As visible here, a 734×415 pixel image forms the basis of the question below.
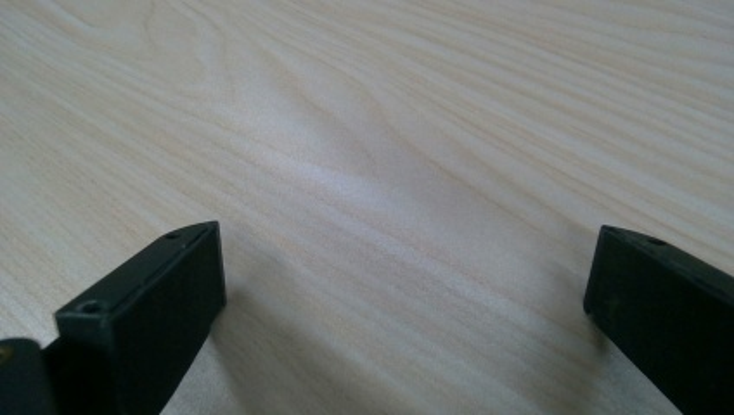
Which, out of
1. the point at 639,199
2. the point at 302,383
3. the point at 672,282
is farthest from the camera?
the point at 639,199

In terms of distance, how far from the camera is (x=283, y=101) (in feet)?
0.416

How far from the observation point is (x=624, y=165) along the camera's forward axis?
0.114m

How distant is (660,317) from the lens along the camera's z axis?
0.221 feet

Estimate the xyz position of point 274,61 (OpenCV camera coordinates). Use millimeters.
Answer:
(-33, -53, 135)

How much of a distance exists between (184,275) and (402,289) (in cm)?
5.3

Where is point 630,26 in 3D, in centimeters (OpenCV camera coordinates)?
(10.1, -6.9, 14.1)

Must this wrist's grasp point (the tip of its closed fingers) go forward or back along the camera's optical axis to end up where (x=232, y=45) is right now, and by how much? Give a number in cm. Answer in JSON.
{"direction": "forward", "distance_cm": 2.7}

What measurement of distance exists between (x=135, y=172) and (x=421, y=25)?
0.370 feet

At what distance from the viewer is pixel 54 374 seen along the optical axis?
0.048 meters

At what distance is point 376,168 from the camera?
11.5 cm

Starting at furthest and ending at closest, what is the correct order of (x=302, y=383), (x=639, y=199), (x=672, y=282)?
(x=639, y=199) > (x=302, y=383) > (x=672, y=282)

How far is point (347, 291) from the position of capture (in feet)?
0.321

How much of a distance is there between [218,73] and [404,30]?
0.230ft

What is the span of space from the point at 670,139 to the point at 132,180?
0.168 metres

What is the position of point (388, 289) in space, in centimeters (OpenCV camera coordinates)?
(0.6, 2.1, 9.8)

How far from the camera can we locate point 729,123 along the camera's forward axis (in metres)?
0.120

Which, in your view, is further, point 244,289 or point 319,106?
point 319,106

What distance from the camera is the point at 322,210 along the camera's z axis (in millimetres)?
108

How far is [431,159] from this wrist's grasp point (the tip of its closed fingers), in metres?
0.026

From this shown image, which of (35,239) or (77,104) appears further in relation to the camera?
(77,104)

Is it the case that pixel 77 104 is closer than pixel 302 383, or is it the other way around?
pixel 302 383

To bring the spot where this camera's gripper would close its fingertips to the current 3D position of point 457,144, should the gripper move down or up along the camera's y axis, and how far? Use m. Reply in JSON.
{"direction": "up", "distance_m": 0.028}

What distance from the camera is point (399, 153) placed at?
0.117m

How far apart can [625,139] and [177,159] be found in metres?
0.141

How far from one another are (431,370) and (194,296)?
0.056m

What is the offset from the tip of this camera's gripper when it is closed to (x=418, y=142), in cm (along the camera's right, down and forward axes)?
(0.8, -2.9, 0.6)
